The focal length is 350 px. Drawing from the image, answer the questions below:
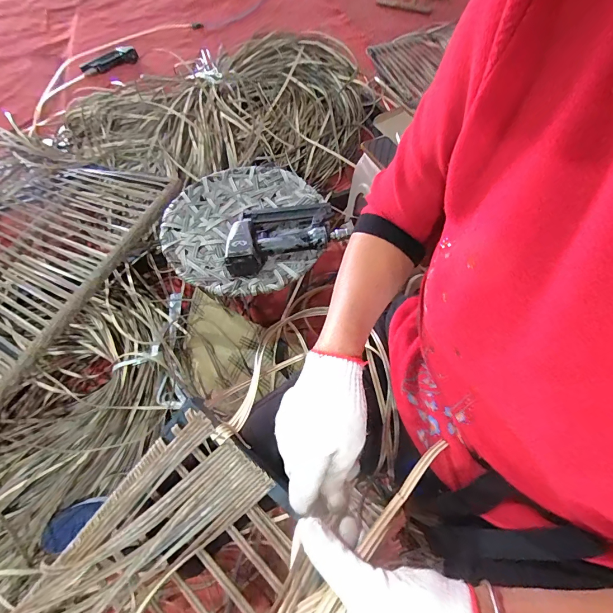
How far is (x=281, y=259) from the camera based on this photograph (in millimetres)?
692

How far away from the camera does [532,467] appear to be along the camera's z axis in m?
0.252

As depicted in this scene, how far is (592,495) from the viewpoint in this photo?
0.726ft

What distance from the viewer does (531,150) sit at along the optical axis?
18.4 centimetres

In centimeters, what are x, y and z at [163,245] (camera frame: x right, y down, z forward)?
(-29.2, -12.5, 71.0)

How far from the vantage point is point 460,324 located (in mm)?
259

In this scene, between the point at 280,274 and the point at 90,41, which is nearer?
the point at 280,274

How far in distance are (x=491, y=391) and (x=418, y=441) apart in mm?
148

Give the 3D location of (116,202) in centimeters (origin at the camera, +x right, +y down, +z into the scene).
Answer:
(-50.8, -27.8, 93.0)

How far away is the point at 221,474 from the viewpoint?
0.347 meters

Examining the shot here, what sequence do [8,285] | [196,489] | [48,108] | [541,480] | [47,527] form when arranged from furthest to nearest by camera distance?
[48,108] → [8,285] → [47,527] → [196,489] → [541,480]

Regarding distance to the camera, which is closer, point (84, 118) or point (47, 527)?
point (47, 527)

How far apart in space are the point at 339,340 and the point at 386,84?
1.458 m

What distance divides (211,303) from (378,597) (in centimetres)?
65.1

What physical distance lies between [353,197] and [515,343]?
2.521ft

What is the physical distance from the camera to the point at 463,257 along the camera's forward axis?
0.242 metres

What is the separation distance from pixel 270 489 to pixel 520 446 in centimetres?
22.6

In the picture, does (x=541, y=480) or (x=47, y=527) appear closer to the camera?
(x=541, y=480)

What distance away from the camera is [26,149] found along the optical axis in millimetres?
991

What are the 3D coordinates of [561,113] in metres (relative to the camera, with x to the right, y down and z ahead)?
(0.124, -0.094, 0.169)

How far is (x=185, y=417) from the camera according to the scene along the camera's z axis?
0.367 m

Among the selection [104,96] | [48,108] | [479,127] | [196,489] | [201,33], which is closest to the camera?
[479,127]

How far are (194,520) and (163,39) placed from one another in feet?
7.377
